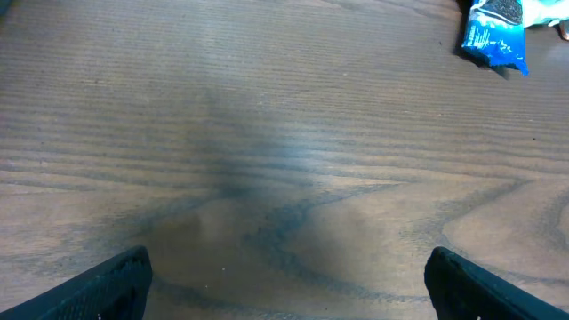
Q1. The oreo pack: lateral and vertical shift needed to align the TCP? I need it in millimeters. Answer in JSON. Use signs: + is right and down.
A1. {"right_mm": 192, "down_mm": -60}

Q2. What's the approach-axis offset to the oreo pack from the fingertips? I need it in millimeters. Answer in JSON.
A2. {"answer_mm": 216}

